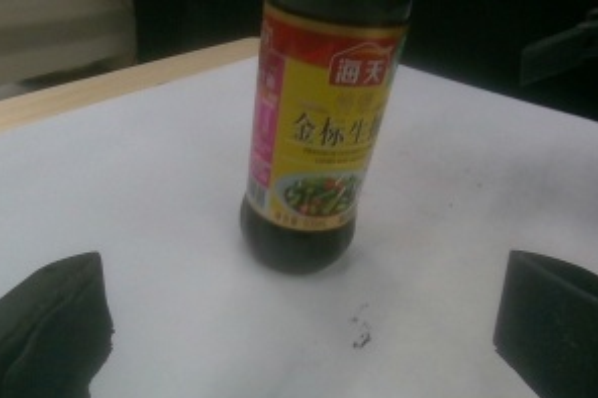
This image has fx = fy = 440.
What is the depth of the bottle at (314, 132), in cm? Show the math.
Real size ≈ 5.5 cm
Edge pixels: (254, 126), (374, 139)
Size in the image = √((374 − 254)² + (139 − 126)²) = 121 px
Distance = focal length × real size ÷ size in the image = 440 × 5.5 ÷ 121 = 20.0 cm
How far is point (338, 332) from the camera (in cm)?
21.7
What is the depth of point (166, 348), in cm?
19.9
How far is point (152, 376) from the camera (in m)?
0.187
